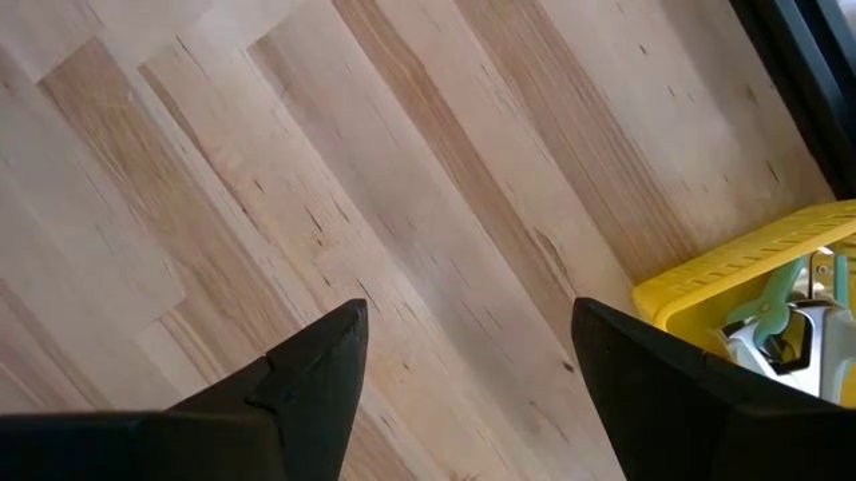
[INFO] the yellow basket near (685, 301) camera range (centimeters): 15.3
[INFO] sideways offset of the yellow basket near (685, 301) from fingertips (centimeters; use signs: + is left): -7.8
